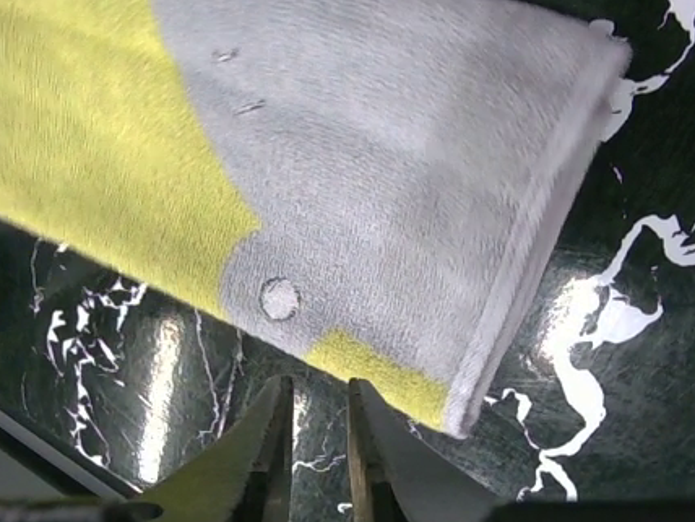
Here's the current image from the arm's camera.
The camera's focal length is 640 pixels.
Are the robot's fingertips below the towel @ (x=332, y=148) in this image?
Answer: Yes
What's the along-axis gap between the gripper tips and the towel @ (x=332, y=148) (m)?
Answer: Approximately 0.086 m
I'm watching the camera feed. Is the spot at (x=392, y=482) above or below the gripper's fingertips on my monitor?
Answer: Below
